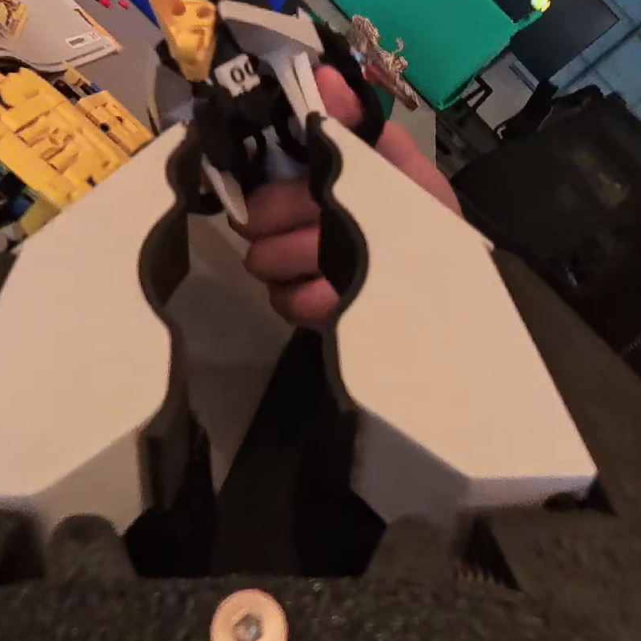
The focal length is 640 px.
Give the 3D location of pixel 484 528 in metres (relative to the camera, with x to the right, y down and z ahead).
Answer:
(0.015, 0.019, 0.070)

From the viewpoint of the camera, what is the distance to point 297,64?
0.21 m

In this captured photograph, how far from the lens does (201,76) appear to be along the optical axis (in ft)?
0.57

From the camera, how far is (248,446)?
1.078 feet

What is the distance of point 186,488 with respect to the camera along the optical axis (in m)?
0.29

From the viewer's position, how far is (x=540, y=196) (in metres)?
1.42

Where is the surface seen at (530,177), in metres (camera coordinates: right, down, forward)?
(0.469, -0.342, 1.469)

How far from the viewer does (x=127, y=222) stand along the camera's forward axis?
0.10 meters

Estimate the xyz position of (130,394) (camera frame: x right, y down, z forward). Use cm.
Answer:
(-2.2, 0.7, 7.5)

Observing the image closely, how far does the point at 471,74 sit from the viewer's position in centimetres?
145.9

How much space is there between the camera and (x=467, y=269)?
9.4 cm

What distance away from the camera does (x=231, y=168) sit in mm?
242
